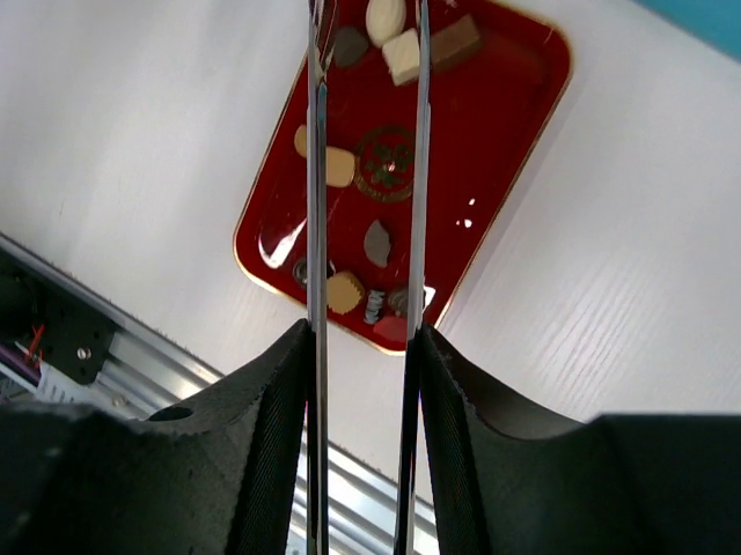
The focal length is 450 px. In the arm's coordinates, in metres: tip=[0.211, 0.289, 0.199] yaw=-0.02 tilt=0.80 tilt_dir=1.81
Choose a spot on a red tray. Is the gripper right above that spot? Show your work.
Red tray: at (494, 101)
Spot straight below the gripper: (434, 276)
Offset right in the image ≈ 0.039 m
Offset up in the image ≈ 0.119 m
Image right, in the arm's axes = (cos(yaw), sin(yaw)) = (cos(-0.02), sin(-0.02)) = (1.000, -0.020)
Image up, in the arm's axes = (-sin(yaw), cos(yaw)) = (0.020, 1.000)
Move = offset right × image right + offset up × image up = 0.039 × (1.000, -0.020) + 0.119 × (0.020, 1.000) = (0.041, 0.118) m
Goal = tip + move = (0.211, 0.289) + (0.041, 0.118) = (0.252, 0.407) m
Distance to move = √(0.041² + 0.118²) = 0.125 m
Lined up (within 0.02 m)? 0.125 ≥ 0.02, so no
